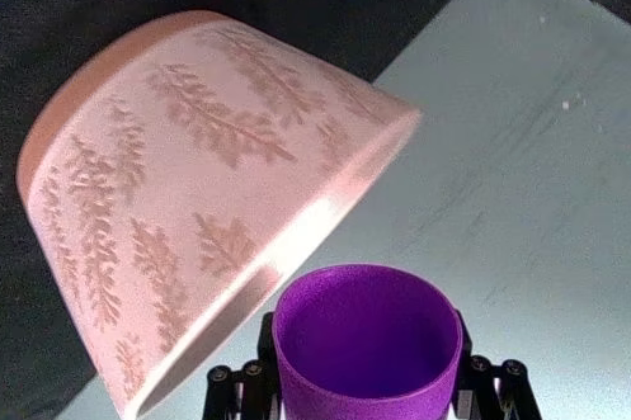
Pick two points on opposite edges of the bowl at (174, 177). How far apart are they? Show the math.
Physical size ≈ 9.8 cm
Edges: (62, 295), (304, 53)
Size in the image = √((304 − 62)² + (295 − 53)²) = 342 px
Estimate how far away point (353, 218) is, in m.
0.750
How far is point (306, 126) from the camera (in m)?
0.125
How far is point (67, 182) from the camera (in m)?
0.131
